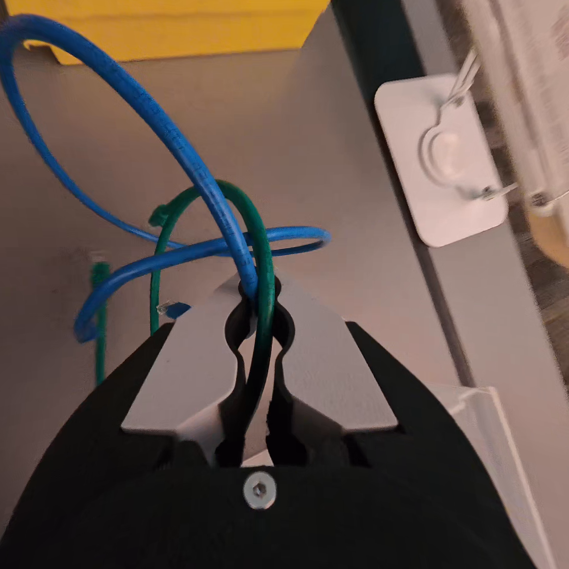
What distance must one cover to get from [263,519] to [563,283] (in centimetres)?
214.9

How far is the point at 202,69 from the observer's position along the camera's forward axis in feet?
1.023

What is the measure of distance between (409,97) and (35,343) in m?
0.520

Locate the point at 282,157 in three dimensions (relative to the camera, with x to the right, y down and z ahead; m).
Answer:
(-0.004, -0.146, 0.334)

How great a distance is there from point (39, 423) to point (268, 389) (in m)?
0.206

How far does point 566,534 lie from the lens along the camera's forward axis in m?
0.419

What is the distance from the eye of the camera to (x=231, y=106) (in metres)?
0.319

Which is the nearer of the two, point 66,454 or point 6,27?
point 66,454

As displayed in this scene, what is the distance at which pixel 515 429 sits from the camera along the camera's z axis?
1.341 feet

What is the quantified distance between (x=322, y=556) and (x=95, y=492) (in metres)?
0.042

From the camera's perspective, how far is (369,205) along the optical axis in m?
0.368

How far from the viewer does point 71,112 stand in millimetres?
261

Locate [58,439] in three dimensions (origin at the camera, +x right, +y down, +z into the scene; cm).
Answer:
(-5.0, 3.4, 5.8)

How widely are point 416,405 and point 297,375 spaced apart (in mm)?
30

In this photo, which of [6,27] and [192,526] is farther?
[6,27]

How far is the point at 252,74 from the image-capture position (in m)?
0.332

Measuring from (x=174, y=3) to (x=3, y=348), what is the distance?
1.079 feet

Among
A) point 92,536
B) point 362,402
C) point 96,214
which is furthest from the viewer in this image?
point 96,214

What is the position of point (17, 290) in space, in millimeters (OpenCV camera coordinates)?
(-234, 5, 231)

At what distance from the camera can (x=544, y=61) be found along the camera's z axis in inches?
9.48

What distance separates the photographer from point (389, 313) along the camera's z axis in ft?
1.181

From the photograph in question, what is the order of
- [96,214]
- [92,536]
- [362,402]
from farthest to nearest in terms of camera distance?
1. [96,214]
2. [362,402]
3. [92,536]

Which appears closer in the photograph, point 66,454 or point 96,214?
point 66,454
